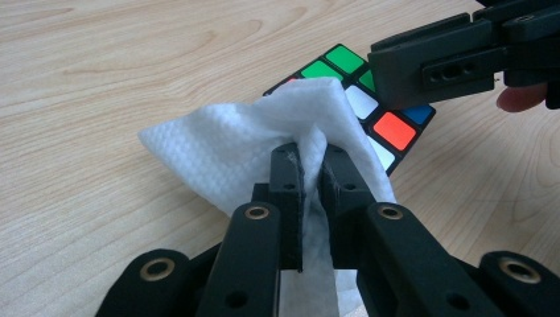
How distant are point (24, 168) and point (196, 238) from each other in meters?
0.086

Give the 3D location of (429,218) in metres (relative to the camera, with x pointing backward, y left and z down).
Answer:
(-0.162, -0.085, 0.034)

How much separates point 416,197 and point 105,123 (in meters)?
0.180

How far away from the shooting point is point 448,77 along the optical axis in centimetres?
10.0

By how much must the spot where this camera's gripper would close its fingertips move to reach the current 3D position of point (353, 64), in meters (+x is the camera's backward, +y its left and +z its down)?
(-0.015, -0.023, -0.050)

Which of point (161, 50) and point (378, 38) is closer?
point (161, 50)

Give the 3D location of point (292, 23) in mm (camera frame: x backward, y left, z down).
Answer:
(-235, -10, -112)

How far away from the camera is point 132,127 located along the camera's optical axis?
0.155 m

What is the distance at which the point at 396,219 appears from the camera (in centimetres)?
6.5

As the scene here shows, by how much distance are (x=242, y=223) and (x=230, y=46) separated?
0.171 metres

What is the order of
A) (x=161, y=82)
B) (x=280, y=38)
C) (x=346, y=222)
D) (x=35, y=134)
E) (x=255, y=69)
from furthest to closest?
1. (x=280, y=38)
2. (x=255, y=69)
3. (x=161, y=82)
4. (x=35, y=134)
5. (x=346, y=222)

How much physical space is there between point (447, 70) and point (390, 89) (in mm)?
20

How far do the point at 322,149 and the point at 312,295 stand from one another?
4.2 cm

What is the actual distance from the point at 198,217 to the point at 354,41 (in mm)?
192

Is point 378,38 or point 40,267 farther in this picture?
point 378,38

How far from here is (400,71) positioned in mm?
105

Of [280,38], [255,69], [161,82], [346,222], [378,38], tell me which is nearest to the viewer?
[346,222]

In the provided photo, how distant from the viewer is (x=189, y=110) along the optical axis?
0.168 meters

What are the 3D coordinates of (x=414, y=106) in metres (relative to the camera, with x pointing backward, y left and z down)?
(-0.111, -0.052, -0.020)

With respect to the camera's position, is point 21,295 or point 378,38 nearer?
point 21,295

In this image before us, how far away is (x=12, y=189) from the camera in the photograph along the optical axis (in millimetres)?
126

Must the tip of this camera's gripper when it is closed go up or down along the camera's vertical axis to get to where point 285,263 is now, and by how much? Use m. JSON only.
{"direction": "down", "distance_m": 0.021}

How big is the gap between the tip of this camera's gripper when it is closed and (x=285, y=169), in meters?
0.032

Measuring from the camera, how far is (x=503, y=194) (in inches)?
7.19

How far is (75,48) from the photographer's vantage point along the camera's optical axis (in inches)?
6.94

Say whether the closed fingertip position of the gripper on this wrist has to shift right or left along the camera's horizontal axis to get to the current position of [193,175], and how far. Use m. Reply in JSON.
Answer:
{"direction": "left", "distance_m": 0.041}

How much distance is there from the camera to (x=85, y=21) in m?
0.190
